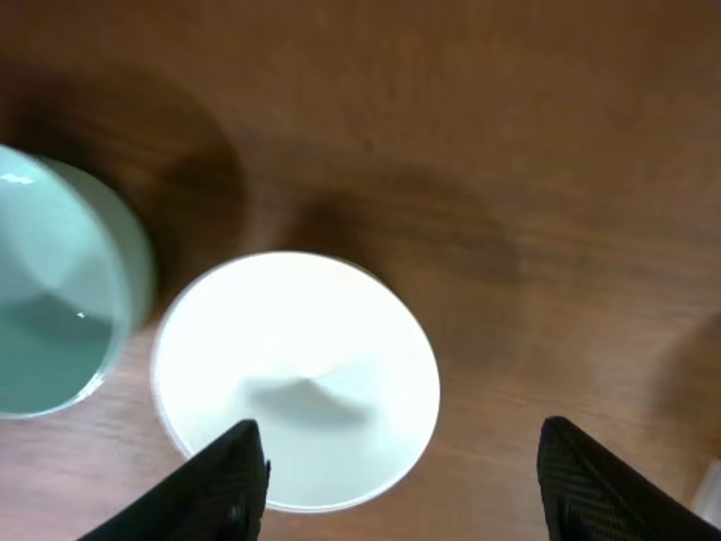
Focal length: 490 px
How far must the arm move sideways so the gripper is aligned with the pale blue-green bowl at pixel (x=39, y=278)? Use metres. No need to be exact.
Left by 0.19m.

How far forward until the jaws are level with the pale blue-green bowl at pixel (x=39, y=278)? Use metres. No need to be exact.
Approximately 0.15m.

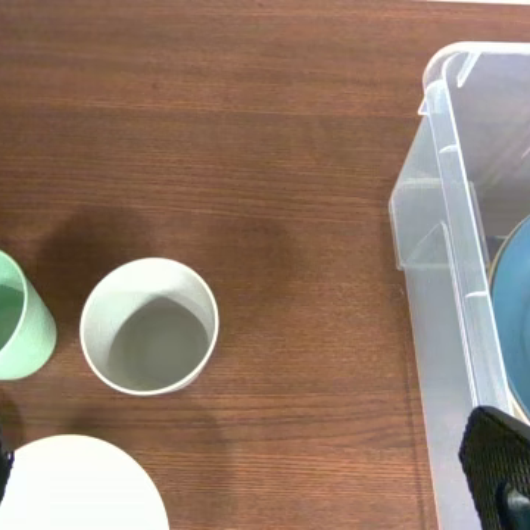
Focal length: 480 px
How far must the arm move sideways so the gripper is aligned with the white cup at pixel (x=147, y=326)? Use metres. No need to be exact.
Left by 0.07m.

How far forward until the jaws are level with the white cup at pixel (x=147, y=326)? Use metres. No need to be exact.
Approximately 0.22m.

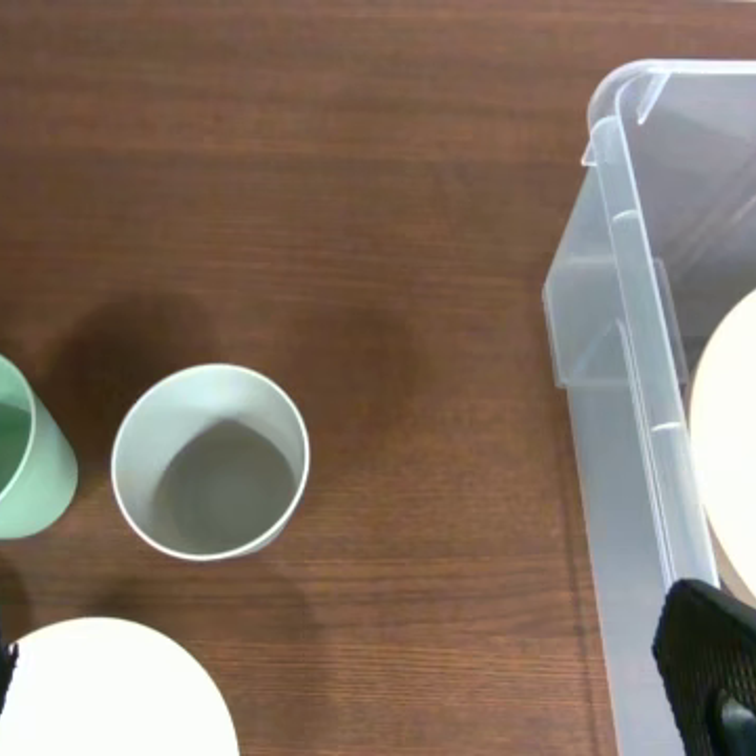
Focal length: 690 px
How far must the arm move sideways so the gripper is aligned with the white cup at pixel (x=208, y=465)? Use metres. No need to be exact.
Left by 0.07m.

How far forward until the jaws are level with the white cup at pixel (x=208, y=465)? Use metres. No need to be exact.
Approximately 0.22m.

